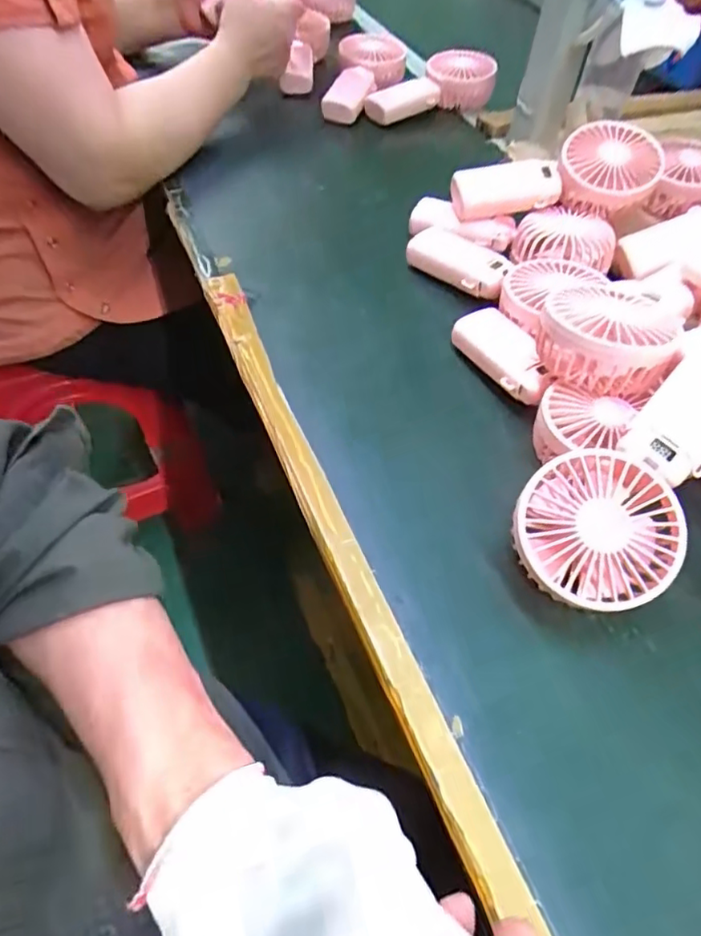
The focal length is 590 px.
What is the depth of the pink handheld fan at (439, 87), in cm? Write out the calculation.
Opposite edges: (367, 96), (496, 75)
True size ~ 16.3 cm
Size in the image = sqrt((496 - 367)**2 + (96 - 75)**2) = 131 px
Distance from the camera = focal length * true size / size in the image = 590 * 16.3 / 131 = 73.4 cm
